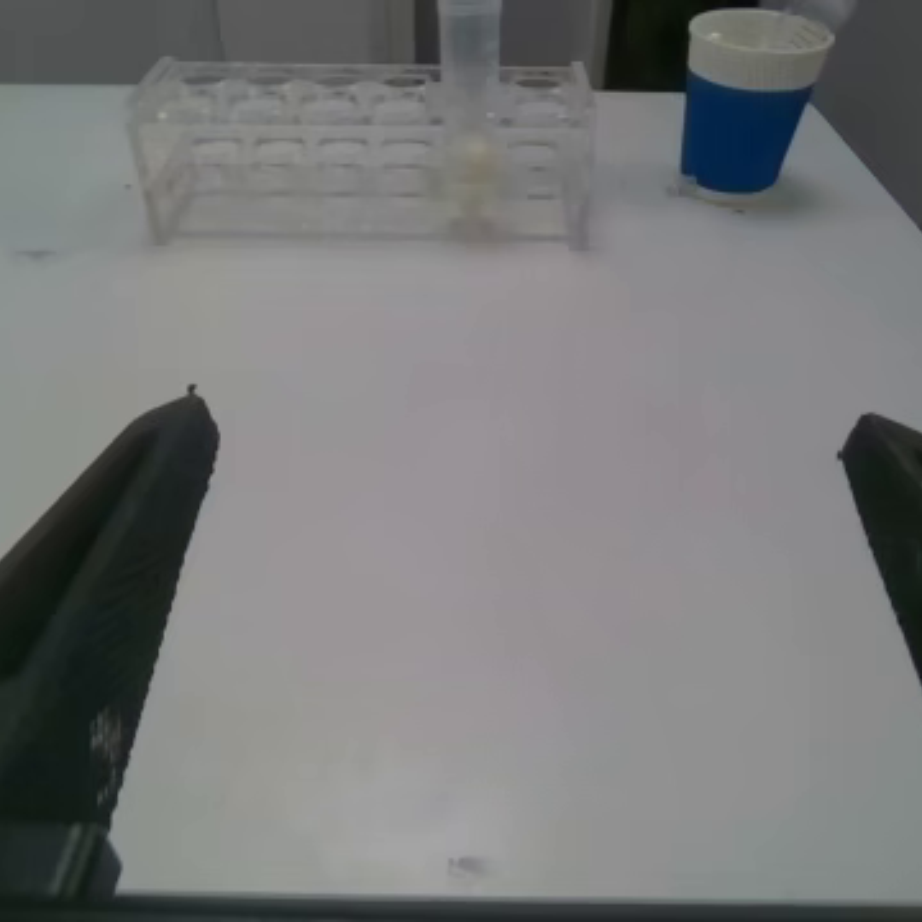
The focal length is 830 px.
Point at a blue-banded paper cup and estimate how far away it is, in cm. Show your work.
Pixel: (759, 49)
Edges: (687, 103), (802, 111)
Apparent size = √((802 − 687)² + (111 − 103)²) = 115 px
True size ≈ 6.2 cm
Distance = focal length × true size ÷ apparent size = 830 × 6.2 ÷ 115 = 44.7 cm
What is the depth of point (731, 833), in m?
0.221
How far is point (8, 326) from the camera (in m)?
0.395
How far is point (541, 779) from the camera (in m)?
0.232
